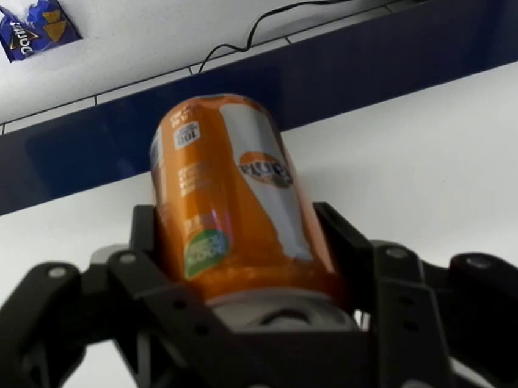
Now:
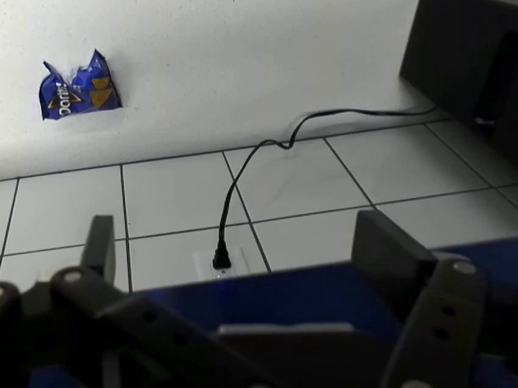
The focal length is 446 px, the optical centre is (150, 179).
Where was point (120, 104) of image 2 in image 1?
[79, 36]
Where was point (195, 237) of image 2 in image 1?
hidden
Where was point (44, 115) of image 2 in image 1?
[10, 58]
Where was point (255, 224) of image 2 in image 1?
hidden
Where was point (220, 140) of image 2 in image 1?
[184, 55]
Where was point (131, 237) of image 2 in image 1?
hidden
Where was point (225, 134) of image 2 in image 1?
[186, 49]
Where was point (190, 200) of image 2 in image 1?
hidden
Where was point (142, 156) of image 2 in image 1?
[112, 84]
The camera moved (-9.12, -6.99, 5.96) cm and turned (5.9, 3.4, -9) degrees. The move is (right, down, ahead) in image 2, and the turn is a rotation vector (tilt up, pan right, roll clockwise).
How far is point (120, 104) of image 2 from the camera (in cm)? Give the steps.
Same point in image 1: (79, 36)
Lens distortion: small
Without the rotation = (79, 36) rotated by (-5.9, -3.4, 9) degrees = (73, 73)
Parallax in x = 73 - 120 = -47 px
Pixels from centre = 73 - 150 = -77 px
Depth = (focal length * move right - pixels from centre * move ahead) / parallax = (446 * (-9.12) - (-77) * 5.96) / (-47) = (-4067.52 - (-458.92)) / (-47) = -3608.6 / (-47) = 76.8 cm
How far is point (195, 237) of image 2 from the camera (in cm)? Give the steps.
Same point in image 1: hidden, so can't triangulate
Estimated depth: about 71.5 cm
